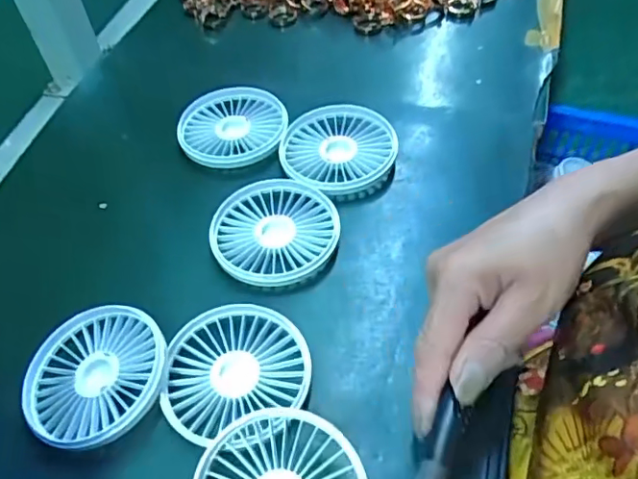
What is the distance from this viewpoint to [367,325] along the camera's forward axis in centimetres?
34.6

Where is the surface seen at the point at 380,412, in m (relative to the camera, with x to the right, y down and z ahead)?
(0.035, 0.098, 0.310)

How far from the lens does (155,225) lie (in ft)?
1.395

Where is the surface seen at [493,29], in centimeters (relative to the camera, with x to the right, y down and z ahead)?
(16.4, -19.8, 55.1)

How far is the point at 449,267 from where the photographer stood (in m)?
0.279

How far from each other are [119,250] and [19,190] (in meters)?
0.099

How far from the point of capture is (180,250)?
425 millimetres

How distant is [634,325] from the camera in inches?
9.18

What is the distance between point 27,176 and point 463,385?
1.223 feet

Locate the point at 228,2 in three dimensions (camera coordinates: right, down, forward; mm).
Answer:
(-89, -229, 554)

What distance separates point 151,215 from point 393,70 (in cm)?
24.5

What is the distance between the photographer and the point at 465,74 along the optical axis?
49.9cm

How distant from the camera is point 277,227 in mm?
384

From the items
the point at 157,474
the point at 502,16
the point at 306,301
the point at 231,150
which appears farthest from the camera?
the point at 502,16

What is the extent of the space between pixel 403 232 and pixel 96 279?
0.747 ft

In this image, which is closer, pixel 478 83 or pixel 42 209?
pixel 42 209

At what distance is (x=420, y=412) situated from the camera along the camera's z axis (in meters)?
0.274

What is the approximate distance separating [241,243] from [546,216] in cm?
19.2

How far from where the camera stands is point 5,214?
0.419 m

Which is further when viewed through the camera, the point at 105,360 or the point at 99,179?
the point at 99,179

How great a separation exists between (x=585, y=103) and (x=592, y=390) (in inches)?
57.16

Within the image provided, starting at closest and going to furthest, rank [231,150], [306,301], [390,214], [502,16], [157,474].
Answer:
[157,474] → [306,301] → [390,214] → [231,150] → [502,16]

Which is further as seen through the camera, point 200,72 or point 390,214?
point 200,72
